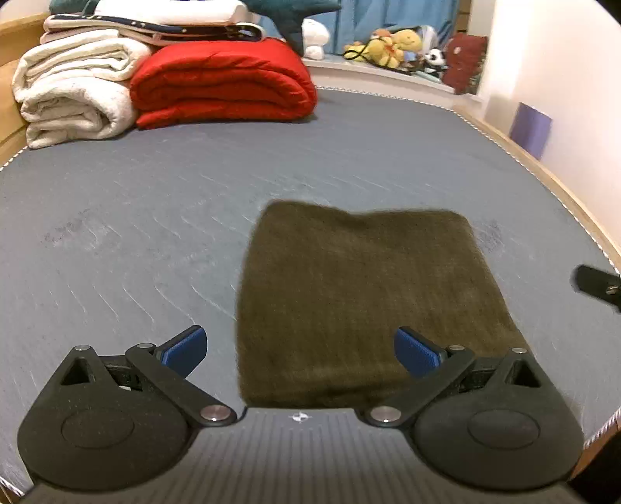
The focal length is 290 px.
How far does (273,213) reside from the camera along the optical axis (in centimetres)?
37.0

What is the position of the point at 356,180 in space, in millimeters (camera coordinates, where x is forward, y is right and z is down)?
(532, 101, -149)

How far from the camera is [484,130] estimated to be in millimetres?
965

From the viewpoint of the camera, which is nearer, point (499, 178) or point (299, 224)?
point (299, 224)

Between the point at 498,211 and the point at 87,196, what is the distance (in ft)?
2.802

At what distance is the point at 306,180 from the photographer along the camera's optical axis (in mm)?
516

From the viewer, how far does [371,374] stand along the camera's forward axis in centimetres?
22.9

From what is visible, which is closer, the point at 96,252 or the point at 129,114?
the point at 96,252

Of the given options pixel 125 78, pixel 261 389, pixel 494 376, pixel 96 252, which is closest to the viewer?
pixel 494 376

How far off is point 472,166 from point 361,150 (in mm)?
331

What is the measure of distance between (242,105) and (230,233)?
1.634ft

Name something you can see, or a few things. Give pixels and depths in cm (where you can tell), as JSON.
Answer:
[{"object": "grey-blue mattress", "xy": [155, 217], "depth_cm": 41.0}, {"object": "olive-brown corduroy pants", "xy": [361, 302]}, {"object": "folded red quilt", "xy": [221, 85], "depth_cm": 64.1}]

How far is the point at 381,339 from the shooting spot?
25.0cm

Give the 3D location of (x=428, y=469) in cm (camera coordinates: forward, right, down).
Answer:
(4.1, 2.5, 4.2)

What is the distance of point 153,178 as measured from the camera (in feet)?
1.652

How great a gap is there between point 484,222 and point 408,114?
705 mm

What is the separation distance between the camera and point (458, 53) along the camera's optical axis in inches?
39.46

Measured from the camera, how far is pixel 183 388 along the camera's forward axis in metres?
0.068
